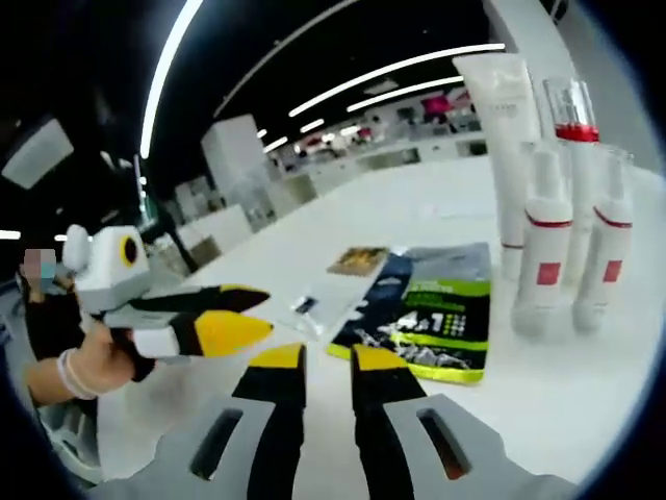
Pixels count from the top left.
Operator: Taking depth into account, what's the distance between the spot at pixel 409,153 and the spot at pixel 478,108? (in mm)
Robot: About 2205 mm
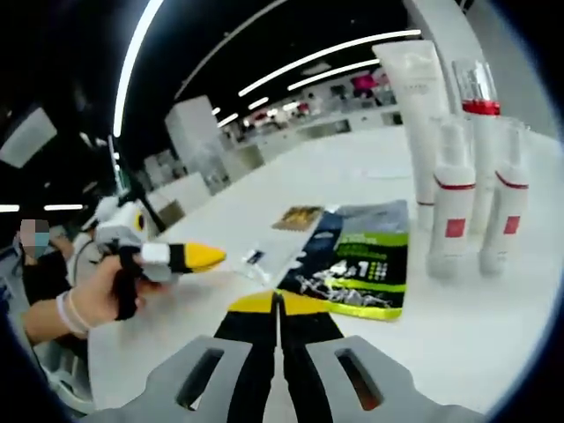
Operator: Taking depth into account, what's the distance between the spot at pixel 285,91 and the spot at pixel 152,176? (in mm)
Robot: About 3738 mm
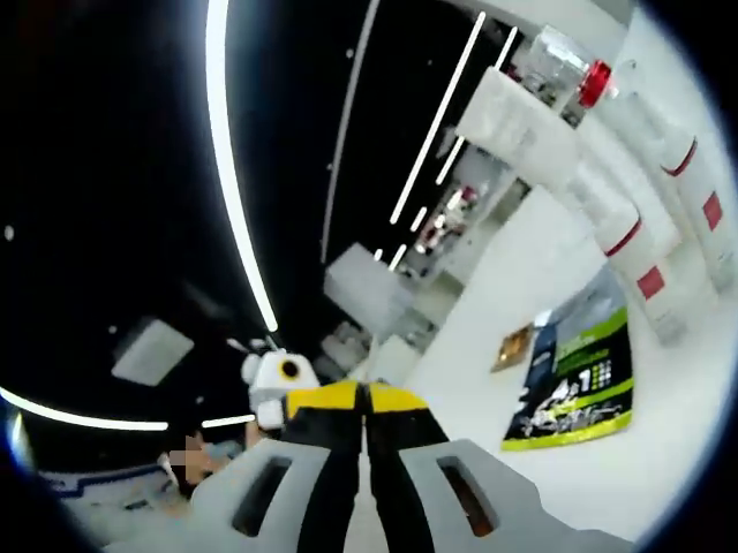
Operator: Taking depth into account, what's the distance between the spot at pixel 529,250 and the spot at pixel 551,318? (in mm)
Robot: About 268 mm
